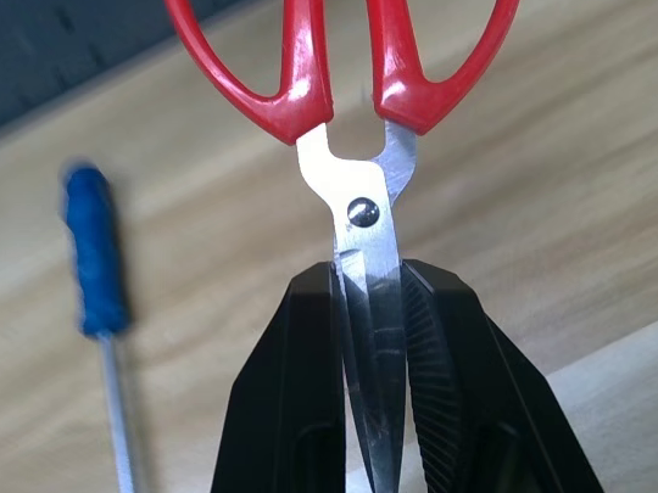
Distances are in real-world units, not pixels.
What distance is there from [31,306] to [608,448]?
0.772 ft

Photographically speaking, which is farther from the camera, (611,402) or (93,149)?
(93,149)

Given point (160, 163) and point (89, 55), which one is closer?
point (160, 163)

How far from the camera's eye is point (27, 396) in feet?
0.665

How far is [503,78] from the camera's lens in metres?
0.199

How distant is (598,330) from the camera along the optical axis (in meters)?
0.152

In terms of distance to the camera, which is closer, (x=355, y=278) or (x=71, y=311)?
(x=355, y=278)

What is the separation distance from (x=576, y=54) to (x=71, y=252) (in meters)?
0.241

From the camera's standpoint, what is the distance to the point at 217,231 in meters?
0.210

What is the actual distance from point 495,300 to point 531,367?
9.9 cm

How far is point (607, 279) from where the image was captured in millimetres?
157

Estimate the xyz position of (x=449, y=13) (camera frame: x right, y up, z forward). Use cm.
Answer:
(5.6, 10.9, 22.1)

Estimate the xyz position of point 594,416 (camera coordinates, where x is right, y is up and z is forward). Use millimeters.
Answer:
(79, -51, 144)

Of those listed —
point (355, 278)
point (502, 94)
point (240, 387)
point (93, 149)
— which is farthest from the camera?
point (93, 149)

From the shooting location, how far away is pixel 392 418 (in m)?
0.092

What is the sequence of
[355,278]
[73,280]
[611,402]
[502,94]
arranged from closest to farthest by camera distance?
[355,278] → [611,402] → [502,94] → [73,280]

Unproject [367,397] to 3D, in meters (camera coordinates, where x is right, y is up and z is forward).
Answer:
(0.007, -0.028, 0.091)

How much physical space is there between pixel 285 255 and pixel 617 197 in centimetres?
12.3

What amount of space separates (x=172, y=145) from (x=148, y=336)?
0.096m

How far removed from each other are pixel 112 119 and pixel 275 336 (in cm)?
23.1

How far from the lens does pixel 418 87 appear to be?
0.317ft

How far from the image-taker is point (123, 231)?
22.5 centimetres

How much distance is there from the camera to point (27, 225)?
0.245 metres
